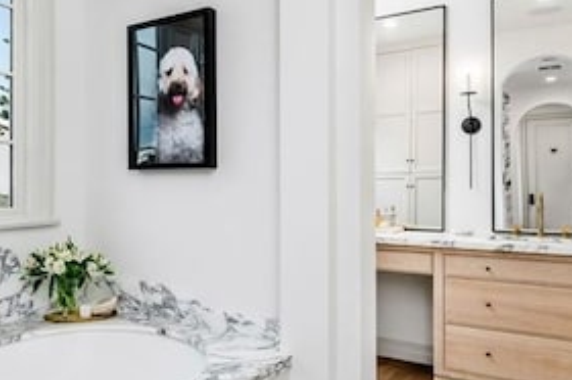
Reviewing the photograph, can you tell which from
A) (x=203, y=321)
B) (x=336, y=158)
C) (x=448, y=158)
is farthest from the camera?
(x=448, y=158)

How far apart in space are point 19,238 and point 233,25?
49.2 inches

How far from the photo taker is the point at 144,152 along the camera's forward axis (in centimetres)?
214

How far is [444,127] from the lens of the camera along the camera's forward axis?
3435 mm

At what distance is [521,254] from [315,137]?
1.62 meters

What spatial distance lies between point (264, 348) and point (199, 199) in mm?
620

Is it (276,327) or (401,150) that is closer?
(276,327)

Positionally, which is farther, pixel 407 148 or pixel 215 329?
pixel 407 148

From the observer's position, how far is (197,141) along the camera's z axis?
2.01 meters

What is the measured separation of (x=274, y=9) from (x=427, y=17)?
1857 millimetres

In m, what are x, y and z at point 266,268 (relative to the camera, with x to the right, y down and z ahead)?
(-0.09, 0.28, 1.94)

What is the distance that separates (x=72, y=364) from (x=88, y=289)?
432 mm

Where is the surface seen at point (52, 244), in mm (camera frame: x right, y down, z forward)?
(-1057, 242, 2209)

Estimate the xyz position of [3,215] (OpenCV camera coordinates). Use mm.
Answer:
(-1212, 109, 2060)

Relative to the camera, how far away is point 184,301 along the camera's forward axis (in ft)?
6.90

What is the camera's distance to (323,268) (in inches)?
66.5

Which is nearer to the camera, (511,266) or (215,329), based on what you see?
(215,329)

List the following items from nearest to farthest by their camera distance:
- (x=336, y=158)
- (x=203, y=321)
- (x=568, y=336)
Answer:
(x=336, y=158)
(x=203, y=321)
(x=568, y=336)

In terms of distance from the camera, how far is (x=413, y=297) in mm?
3551

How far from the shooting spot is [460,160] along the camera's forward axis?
3.42 meters

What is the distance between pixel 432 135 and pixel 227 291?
1965 millimetres

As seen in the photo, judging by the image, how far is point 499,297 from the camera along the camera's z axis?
290 centimetres

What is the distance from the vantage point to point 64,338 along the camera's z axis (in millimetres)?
1908
